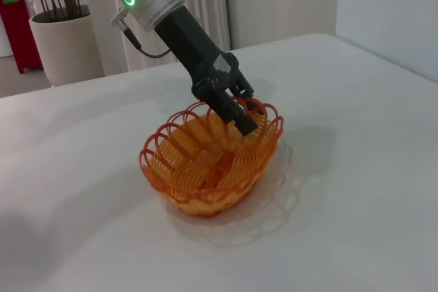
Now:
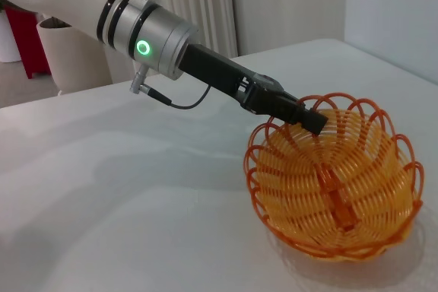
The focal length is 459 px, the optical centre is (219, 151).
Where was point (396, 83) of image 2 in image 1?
[385, 75]
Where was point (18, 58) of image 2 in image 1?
[10, 53]
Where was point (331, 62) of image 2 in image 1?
[322, 55]
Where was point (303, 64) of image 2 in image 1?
[294, 56]
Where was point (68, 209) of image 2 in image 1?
[65, 194]
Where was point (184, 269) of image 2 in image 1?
[178, 249]
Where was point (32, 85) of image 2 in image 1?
[23, 80]
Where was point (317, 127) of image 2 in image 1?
moved
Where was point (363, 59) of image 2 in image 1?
[353, 52]
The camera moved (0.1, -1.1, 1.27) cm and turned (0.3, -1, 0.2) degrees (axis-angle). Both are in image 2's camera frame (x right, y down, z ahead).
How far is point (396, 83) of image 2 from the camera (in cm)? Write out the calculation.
Match in image 1: (385, 75)
Lens distortion: small
Corrected for the turn = (385, 75) rotated by (-0.3, 1, -0.2) degrees = (394, 76)
Disparity in y = 76 - 83 = -7 px, too small to triangulate
Depth ≈ 62.6 cm
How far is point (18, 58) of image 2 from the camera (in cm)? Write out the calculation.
Match in image 1: (10, 53)
Lens distortion: small
Corrected for the turn = (10, 53) rotated by (-0.3, 1, -0.2) degrees = (19, 57)
Disparity in x = 19 - 18 = 1 px, too small to triangulate
Depth ≈ 300.7 cm
